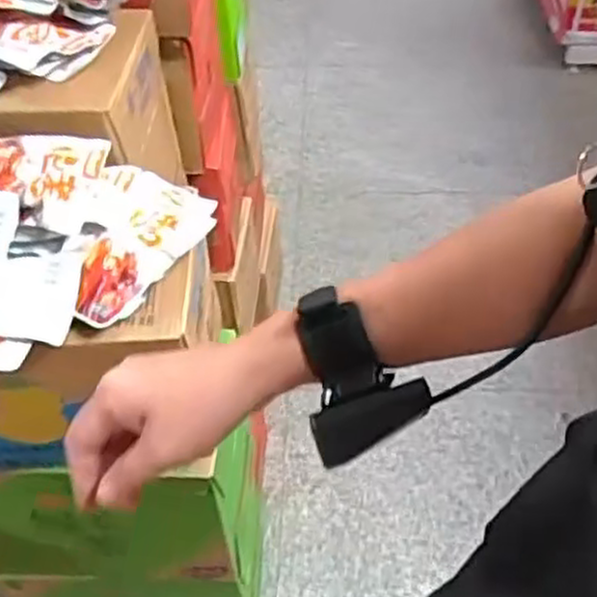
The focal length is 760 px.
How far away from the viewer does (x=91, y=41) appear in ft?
2.484

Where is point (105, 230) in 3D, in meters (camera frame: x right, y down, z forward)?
(-0.175, -0.064, 0.695)

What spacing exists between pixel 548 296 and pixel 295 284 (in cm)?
133.4

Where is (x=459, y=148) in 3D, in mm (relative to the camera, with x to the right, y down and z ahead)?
(433, -406, 1978)

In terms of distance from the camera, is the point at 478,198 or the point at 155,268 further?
the point at 478,198

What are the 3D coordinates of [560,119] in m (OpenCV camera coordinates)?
(0.710, -0.486, 1.971)

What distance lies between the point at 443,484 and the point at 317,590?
0.966ft

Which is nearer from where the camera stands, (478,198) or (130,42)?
(130,42)

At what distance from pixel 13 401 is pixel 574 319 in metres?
0.516

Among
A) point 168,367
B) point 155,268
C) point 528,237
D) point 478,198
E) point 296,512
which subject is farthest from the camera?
point 478,198

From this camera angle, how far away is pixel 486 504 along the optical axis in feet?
4.595

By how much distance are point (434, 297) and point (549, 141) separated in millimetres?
1673

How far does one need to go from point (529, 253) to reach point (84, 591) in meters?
0.911

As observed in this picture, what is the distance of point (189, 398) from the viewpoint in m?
0.433

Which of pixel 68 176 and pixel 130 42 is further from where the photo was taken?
pixel 130 42

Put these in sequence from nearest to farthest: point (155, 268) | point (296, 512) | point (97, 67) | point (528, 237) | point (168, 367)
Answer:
1. point (528, 237)
2. point (168, 367)
3. point (155, 268)
4. point (97, 67)
5. point (296, 512)

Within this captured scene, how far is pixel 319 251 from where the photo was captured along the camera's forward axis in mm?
1808

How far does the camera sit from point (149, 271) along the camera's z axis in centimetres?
67.6

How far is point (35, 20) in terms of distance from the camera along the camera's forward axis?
2.422ft

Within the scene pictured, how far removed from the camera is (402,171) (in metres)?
1.926

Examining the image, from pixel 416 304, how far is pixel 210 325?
0.438 meters

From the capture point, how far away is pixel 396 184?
6.200ft

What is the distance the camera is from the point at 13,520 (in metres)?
0.934
